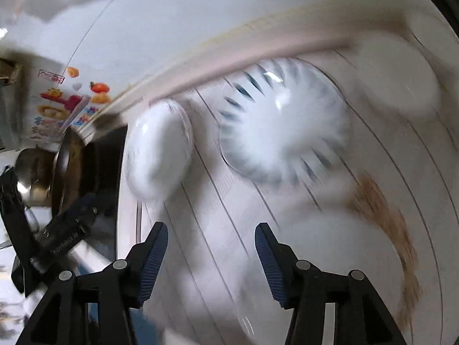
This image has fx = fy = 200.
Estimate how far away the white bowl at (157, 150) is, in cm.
41.0
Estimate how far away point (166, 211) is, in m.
0.37
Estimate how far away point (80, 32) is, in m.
0.23
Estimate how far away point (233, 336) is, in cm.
23.8
